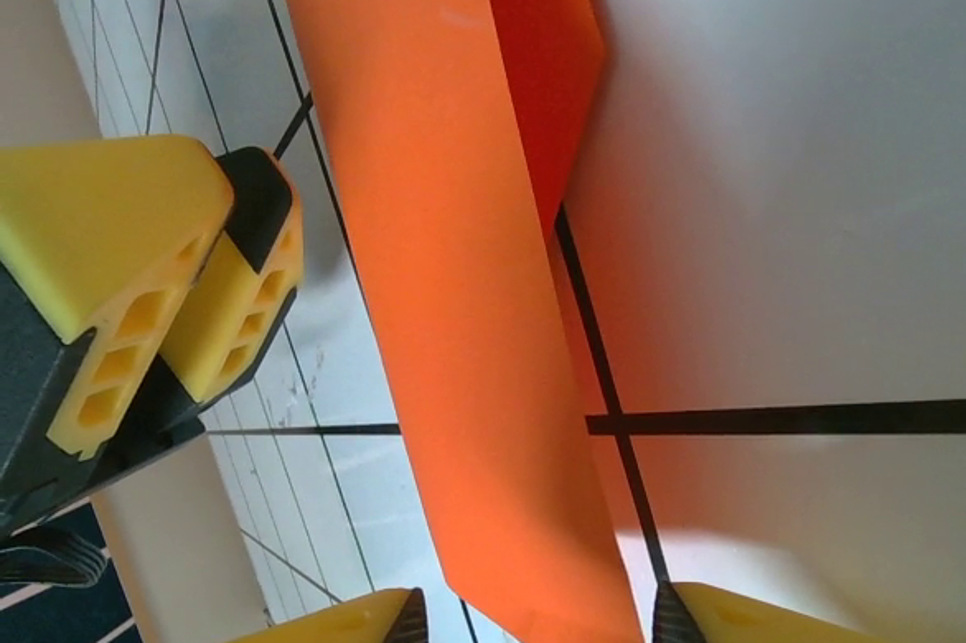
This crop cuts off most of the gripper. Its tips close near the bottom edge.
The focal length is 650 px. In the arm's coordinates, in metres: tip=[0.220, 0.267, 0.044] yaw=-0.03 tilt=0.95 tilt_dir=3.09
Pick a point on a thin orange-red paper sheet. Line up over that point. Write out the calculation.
Thin orange-red paper sheet: at (445, 180)
Where the gripper would land: (694, 531)
Error right in the picture ≈ -0.057 m
Error up in the picture ≈ 0.052 m
Picture right, in the arm's axes = (cos(yaw), sin(yaw)) = (cos(-0.03), sin(-0.03)) = (1.000, -0.030)
Picture up, in the arm's axes = (-sin(yaw), cos(yaw)) = (0.030, 1.000)
Move = error right * picture right + error up * picture up = -0.057 * (1.000, -0.030) + 0.052 * (0.030, 1.000) = (-0.055, 0.054) m
Target = tip + move = (0.220, 0.267) + (-0.055, 0.054) = (0.165, 0.321) m
Length of the move = sqrt((-0.055)^2 + 0.054^2) = 0.077 m
Lined up before the move (within 0.02 m)? 0.077 >= 0.02, so no
